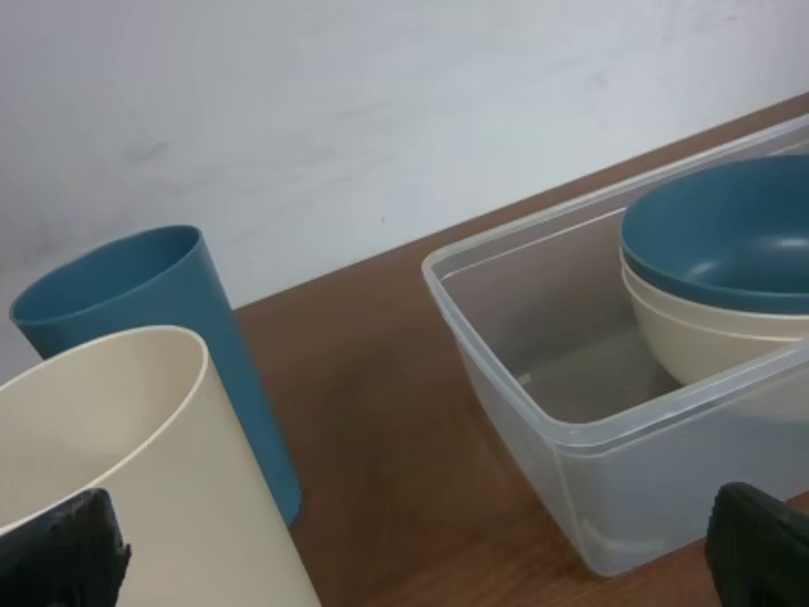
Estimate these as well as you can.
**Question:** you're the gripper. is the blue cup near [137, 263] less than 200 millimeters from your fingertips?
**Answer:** no

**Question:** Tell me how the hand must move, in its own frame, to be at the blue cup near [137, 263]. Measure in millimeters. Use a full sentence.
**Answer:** Using the gripper's own axes, the move from the fingertips to the blue cup near [137, 263] is 147 millimeters left, 48 millimeters down and 220 millimeters forward.

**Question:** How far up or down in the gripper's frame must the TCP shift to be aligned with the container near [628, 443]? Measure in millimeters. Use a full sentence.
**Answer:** For the arm to point straight at the container near [628, 443], its up/down shift in the gripper's own frame is 70 millimeters down.

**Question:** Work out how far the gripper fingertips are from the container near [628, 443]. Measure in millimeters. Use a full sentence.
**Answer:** The container near [628, 443] sits 146 millimeters from the gripper's fingertips.

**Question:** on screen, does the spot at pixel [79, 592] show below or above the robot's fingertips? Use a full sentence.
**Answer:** In the picture, the spot at pixel [79, 592] is below the robot's fingertips.

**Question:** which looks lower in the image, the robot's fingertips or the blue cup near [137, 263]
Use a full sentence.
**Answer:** The robot's fingertips are lower in the image.

